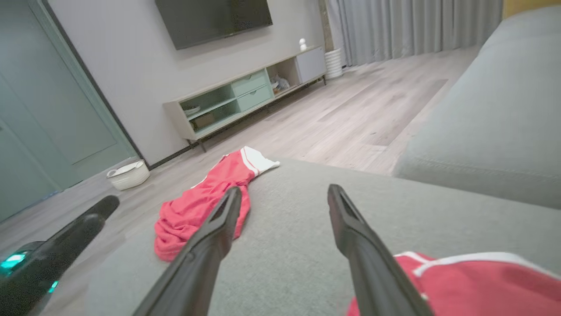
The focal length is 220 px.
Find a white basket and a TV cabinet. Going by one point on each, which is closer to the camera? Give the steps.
White basket: at (129, 175), depth ≈ 181.3 cm
TV cabinet: at (246, 96), depth ≈ 221.8 cm
Compare the depths: 181.3 < 221.8
Closer to the camera: white basket
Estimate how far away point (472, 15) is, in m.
2.378
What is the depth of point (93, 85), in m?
1.704
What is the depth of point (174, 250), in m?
0.335
